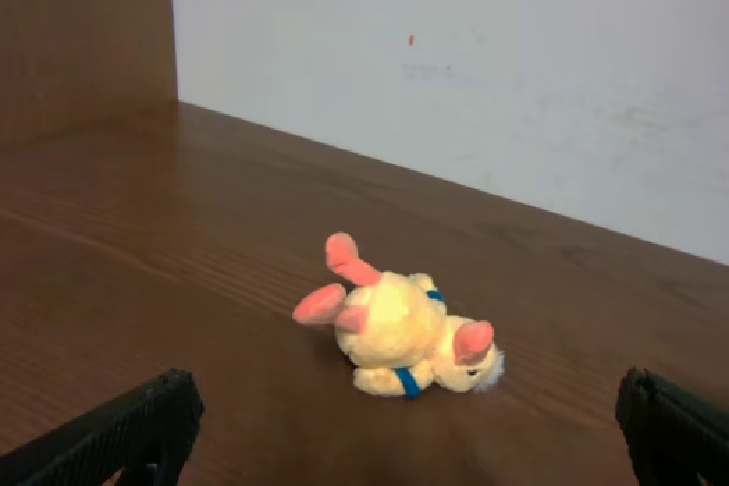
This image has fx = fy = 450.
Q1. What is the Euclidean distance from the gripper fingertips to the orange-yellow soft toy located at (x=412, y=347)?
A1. 190 millimeters

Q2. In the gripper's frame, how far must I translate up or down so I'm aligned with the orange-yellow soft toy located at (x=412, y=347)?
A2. 114 millimeters down

